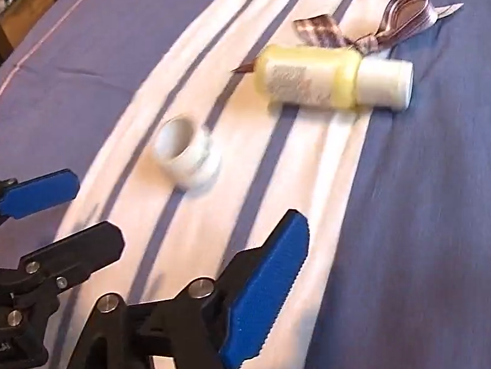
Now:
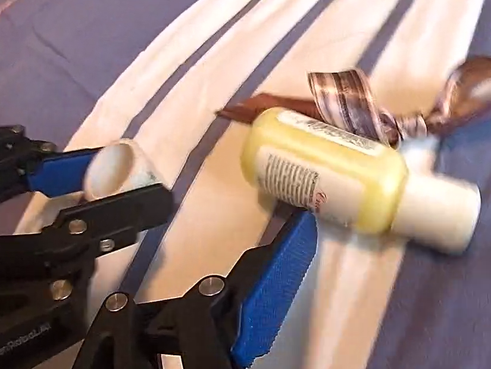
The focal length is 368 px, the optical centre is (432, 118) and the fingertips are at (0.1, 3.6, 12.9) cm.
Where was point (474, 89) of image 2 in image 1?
[405, 10]
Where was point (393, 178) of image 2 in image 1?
[352, 63]
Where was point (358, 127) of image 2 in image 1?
[328, 43]
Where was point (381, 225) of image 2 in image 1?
[349, 97]
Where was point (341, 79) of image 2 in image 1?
[315, 21]
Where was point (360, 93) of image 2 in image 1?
[329, 27]
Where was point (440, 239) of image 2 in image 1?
[388, 96]
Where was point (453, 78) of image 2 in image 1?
[391, 7]
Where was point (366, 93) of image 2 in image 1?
[332, 27]
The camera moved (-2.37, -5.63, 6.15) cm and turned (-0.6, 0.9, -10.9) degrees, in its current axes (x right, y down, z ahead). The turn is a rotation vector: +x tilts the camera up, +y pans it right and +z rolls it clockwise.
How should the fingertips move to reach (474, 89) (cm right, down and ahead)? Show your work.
In image 1: (405, 10)
Lens distortion: small
Without the rotation = (405, 10) rotated by (0.6, -0.9, 10.9) degrees = (420, 2)
Shift in y = 2 - 89 = -87 px
Pixels from centre = 2 - 118 = -116 px
Depth = (focal length * move down - pixels from centre * move ahead) / shift = (368 * (-5.63) - (-116) * 6.15) / (-87) = (-2071.84 - (-713.4)) / (-87) = -1358.44 / (-87) = 15.6 cm
Right of the camera = (x - centre x) * depth / focal length = (474 - 432) * 15.6 / 368 = 1.8 cm
Down from the camera = (y - centre y) * depth / focal length = (89 - 118) * 15.6 / 368 = -1.2 cm
Offset = (right, down, depth) - fingertips = (1.8, -1.2, 15.6) - (0.1, 3.6, 12.9) = (1.7, -4.8, 2.7) cm
Would closing now pinch that exact spot? no
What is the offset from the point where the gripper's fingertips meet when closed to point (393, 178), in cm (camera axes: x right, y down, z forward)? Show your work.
In image 1: (352, 63)
Lens distortion: small
Without the rotation = (352, 63) rotated by (0.6, -0.9, 10.9) degrees = (358, 44)
Shift in y = 44 - 178 = -134 px
Pixels from centre = 44 - 118 = -74 px
Depth = (focal length * move down - pixels from centre * move ahead) / shift = (368 * (-5.63) - (-74) * 6.15) / (-134) = (-2071.84 - (-455.1)) / (-134) = -1616.74 / (-134) = 12.1 cm
Right of the camera = (x - centre x) * depth / focal length = (393 - 432) * 12.1 / 368 = -1.3 cm
Down from the camera = (y - centre y) * depth / focal length = (178 - 118) * 12.1 / 368 = 2.0 cm
Offset = (right, down, depth) - fingertips = (-1.3, 2.0, 12.1) - (0.1, 3.6, 12.9) = (-1.4, -1.6, -0.8) cm
Would closing now pinch that exact spot? no
